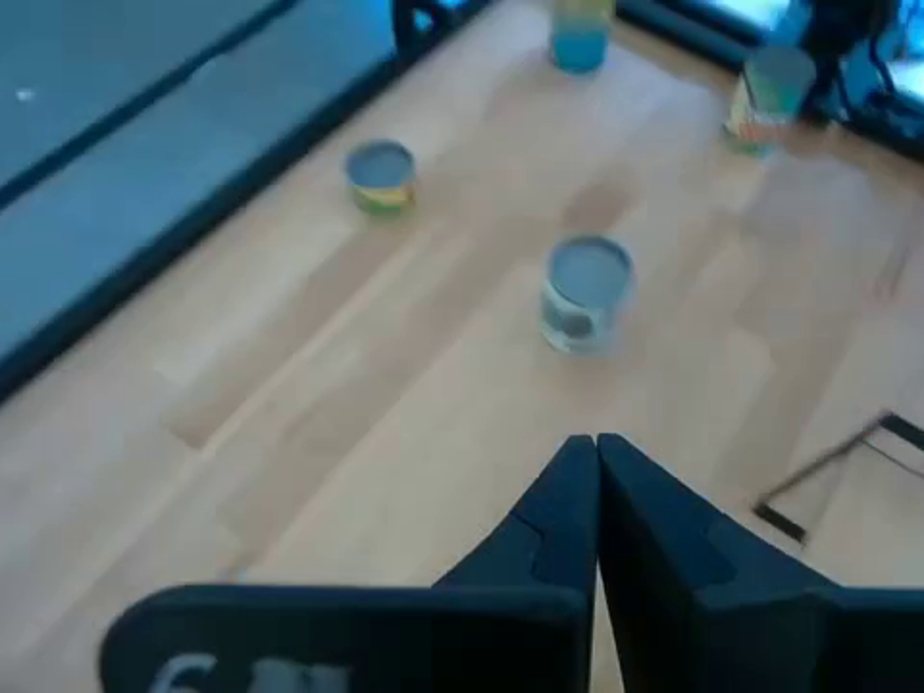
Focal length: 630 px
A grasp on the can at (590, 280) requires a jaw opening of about 66 millimeters.
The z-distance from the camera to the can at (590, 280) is 473 millimeters.
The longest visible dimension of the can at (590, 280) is 95 millimeters.
